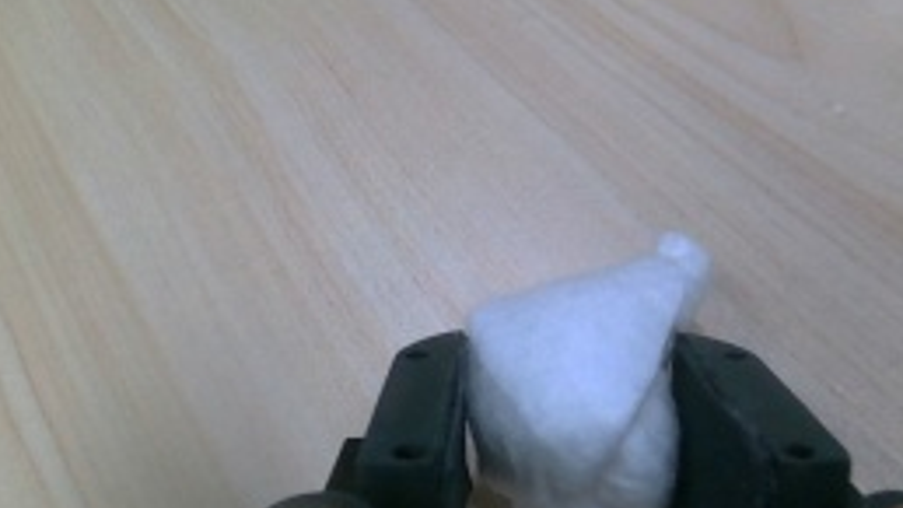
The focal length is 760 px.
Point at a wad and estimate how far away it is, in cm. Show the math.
Pixel: (586, 411)
Edge pixels: (469, 372), (673, 405)
Apparent span = √((673 - 469)² + (405 - 372)²) = 207 px
Actual span ≈ 2.5 cm
Depth = focal length · actual span / apparent span = 760 · 2.5 / 207 = 9.2 cm
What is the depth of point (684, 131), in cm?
14.3
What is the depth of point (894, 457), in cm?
10.9
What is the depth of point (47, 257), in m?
0.147
